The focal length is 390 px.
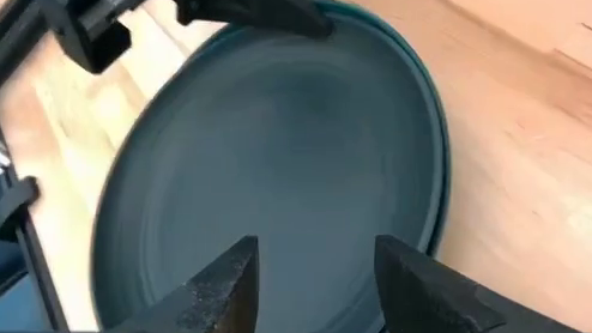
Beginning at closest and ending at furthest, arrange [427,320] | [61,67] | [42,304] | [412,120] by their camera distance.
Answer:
[427,320] < [412,120] < [42,304] < [61,67]

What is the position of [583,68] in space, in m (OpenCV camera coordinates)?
(0.135, -0.046, 0.188)

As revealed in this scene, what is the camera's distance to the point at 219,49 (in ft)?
0.76

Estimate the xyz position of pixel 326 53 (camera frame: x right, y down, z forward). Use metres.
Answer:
(0.015, -0.057, 0.200)

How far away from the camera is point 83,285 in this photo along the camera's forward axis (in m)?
0.28

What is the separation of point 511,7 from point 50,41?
0.42 meters

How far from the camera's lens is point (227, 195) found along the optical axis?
0.734ft

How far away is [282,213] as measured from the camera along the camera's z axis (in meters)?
0.21

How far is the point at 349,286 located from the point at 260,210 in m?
0.07

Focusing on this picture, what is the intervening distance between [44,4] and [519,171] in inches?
8.52

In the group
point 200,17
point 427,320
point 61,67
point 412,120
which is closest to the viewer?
point 427,320

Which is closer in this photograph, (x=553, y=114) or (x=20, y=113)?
(x=553, y=114)

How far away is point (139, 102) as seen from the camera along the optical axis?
0.31m

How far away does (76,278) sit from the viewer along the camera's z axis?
282 millimetres

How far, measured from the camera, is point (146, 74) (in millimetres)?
322

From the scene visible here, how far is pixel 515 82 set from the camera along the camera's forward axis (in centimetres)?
19.9

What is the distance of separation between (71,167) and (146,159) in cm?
12.8

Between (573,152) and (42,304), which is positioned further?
(42,304)

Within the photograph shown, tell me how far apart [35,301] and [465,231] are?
325 mm

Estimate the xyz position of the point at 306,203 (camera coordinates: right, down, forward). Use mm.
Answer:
(5, 19, 201)

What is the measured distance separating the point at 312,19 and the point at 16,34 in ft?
1.27

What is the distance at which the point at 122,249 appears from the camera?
0.23 metres

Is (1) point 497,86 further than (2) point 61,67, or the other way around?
(2) point 61,67
